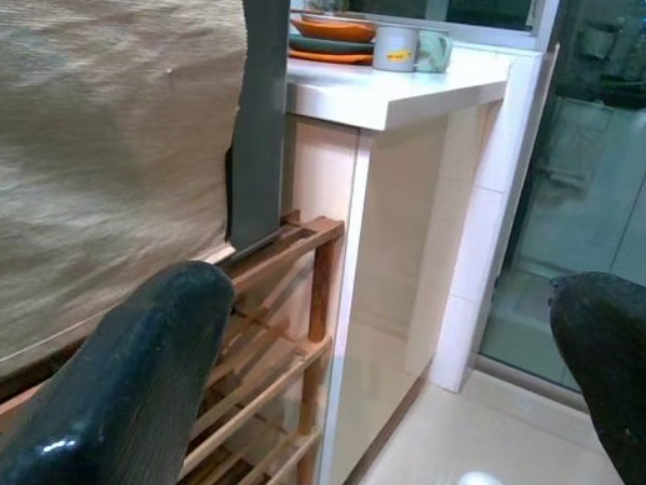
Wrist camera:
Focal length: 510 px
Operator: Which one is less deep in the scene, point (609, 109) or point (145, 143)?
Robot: Point (145, 143) is closer to the camera.
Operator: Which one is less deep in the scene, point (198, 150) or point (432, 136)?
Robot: Point (198, 150) is closer to the camera.
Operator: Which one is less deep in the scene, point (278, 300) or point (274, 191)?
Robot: Point (274, 191) is closer to the camera.
